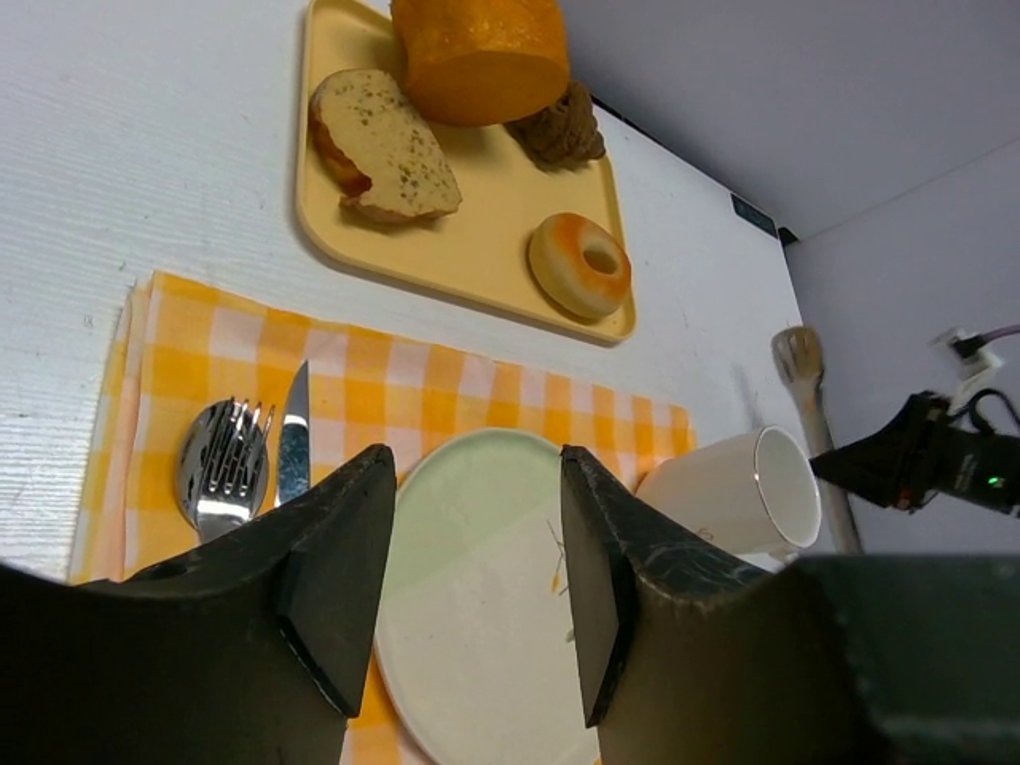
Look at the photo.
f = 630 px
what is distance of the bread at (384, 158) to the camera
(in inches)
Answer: It's roughly 15.9 inches from the lens.
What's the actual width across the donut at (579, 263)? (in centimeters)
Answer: Maybe 9.0 centimeters.
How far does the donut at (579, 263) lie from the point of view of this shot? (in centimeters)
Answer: The camera is 48.0 centimeters from the donut at (579, 263).
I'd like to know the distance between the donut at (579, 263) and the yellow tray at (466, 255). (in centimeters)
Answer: Best guess: 8.8 centimeters.
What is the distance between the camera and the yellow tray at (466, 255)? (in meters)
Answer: Roughly 0.459 meters from the viewpoint.
